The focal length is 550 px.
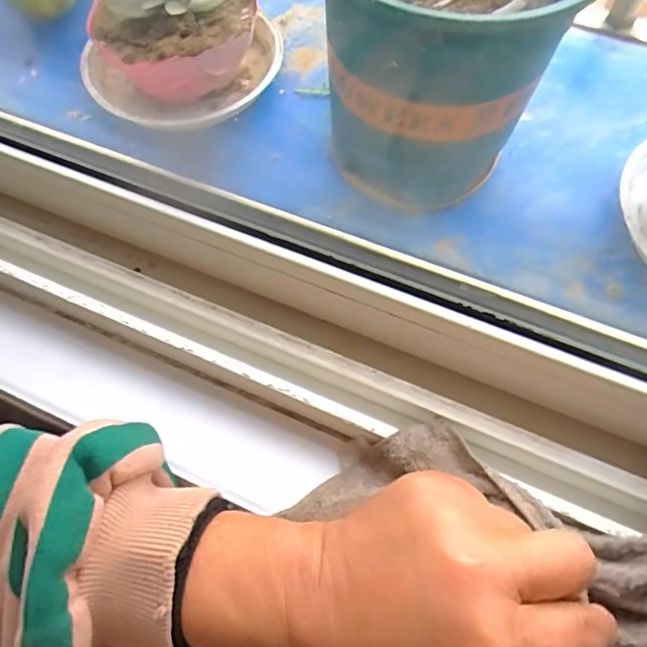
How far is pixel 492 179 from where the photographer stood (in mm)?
410

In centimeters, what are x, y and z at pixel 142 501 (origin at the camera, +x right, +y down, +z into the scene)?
(-8.8, 8.5, 27.8)

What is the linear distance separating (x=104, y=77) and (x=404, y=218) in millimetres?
279

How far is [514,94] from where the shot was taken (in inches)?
12.24

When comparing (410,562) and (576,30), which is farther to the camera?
(576,30)

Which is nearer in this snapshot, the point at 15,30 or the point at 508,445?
the point at 508,445

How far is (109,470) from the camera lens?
0.892 ft

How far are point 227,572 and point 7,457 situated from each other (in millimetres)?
127

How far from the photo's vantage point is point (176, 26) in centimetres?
38.3

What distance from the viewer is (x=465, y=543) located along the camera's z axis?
22.1cm

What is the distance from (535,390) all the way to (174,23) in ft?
1.150

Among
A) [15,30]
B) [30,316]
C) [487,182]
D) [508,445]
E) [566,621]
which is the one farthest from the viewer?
[15,30]

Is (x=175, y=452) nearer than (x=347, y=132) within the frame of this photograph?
Yes

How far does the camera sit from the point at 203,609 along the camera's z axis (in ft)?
0.822

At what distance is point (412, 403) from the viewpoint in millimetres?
323

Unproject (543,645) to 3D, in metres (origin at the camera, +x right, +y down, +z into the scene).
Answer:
(0.077, 0.112, 0.207)

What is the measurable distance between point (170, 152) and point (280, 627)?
0.322 meters

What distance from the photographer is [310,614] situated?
0.239 m

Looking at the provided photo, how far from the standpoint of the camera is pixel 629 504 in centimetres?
31.0

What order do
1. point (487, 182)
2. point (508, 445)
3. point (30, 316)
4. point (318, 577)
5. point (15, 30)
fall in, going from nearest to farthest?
point (318, 577), point (508, 445), point (30, 316), point (487, 182), point (15, 30)

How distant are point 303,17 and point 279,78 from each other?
9.4 centimetres

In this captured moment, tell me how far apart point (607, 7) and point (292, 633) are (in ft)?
1.884

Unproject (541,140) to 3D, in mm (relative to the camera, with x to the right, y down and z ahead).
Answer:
(178, -150, 437)
